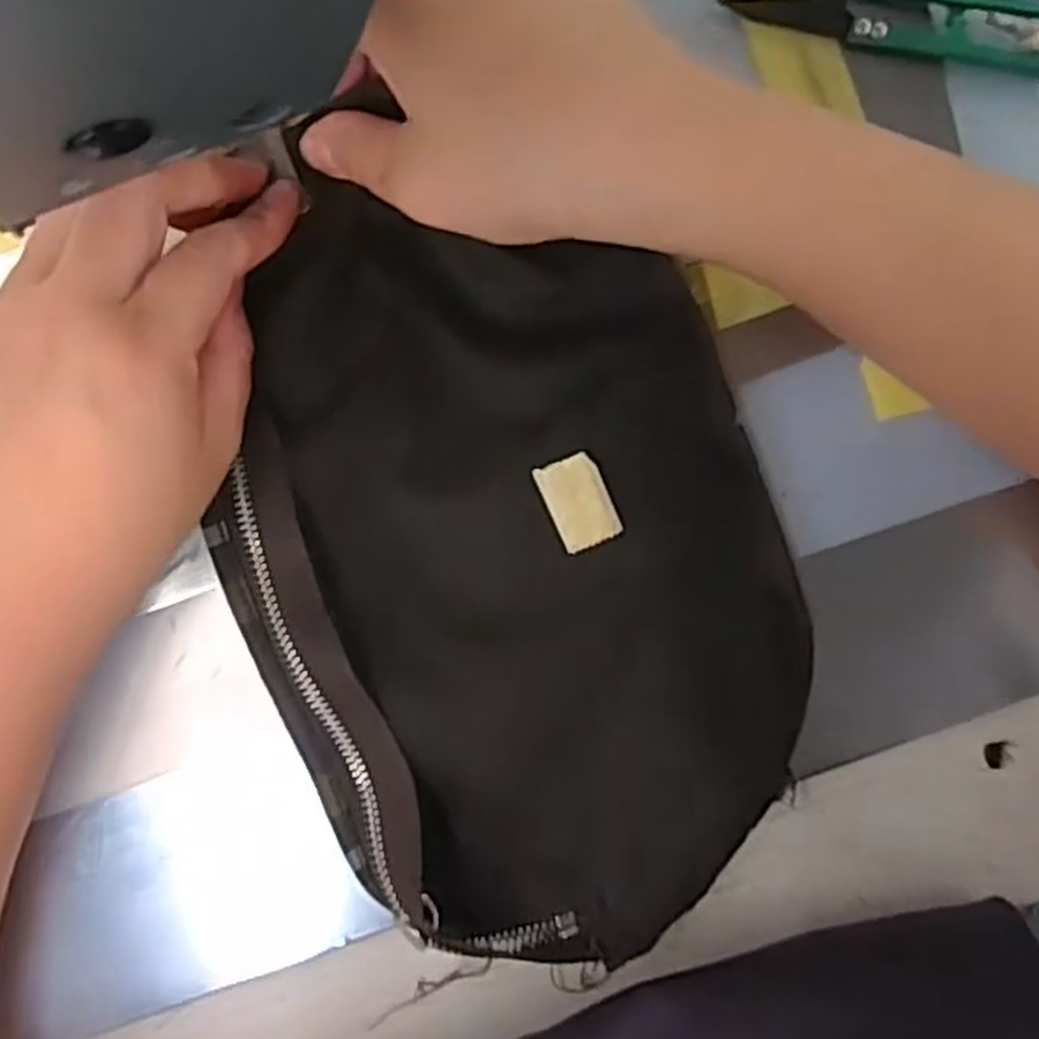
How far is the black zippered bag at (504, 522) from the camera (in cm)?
27.7
